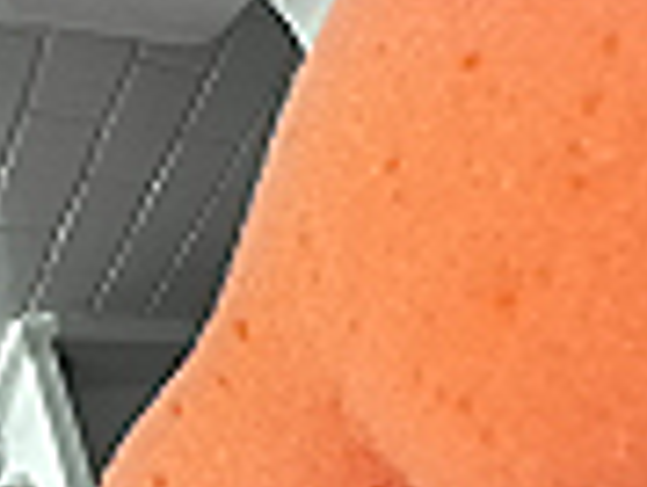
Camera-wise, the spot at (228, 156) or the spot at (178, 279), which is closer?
The spot at (228, 156).
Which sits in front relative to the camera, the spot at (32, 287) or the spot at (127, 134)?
The spot at (127, 134).
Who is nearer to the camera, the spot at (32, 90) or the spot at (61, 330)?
The spot at (32, 90).
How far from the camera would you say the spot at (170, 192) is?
79.1 cm.
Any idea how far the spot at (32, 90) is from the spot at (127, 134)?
10.6 cm.
